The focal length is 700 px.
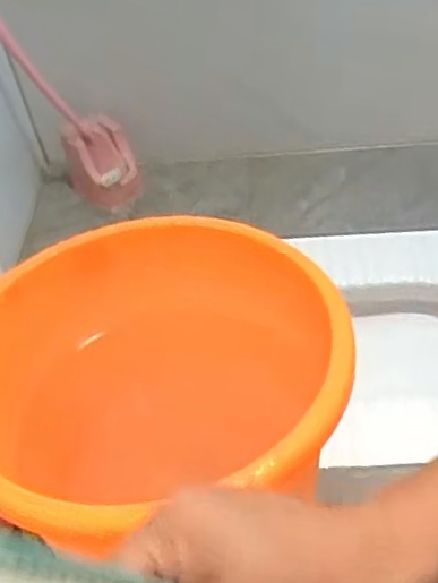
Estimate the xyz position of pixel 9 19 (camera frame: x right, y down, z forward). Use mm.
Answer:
(-368, -477, 1298)

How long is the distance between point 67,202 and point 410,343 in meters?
0.696

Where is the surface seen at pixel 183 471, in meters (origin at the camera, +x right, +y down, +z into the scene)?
(-0.047, 0.245, 0.930)

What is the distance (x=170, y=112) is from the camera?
1.525 metres

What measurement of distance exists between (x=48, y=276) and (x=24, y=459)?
0.264 m

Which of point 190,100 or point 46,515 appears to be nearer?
point 46,515

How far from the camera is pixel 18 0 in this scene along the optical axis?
1.265 meters

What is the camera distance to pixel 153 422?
89.3 centimetres

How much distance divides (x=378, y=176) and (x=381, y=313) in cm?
41.7

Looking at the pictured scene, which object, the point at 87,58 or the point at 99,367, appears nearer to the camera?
the point at 99,367

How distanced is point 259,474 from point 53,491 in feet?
1.507

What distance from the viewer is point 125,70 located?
1.399 meters

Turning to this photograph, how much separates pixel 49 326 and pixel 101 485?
25.9 cm

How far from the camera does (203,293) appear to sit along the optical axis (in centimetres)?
79.0

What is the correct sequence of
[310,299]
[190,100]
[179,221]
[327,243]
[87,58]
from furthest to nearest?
[190,100] → [87,58] → [327,243] → [310,299] → [179,221]

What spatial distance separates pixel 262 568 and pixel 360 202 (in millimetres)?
1070

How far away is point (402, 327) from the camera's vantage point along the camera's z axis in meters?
1.188

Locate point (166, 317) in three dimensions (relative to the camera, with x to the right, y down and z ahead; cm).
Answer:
(-6.0, 3.1, 80.8)

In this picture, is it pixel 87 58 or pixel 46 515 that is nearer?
pixel 46 515

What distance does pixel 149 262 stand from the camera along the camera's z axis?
74.3 centimetres

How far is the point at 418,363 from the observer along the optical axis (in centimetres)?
122.5

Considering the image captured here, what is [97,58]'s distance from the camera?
136.0 centimetres

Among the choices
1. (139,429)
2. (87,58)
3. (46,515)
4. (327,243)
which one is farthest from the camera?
(87,58)
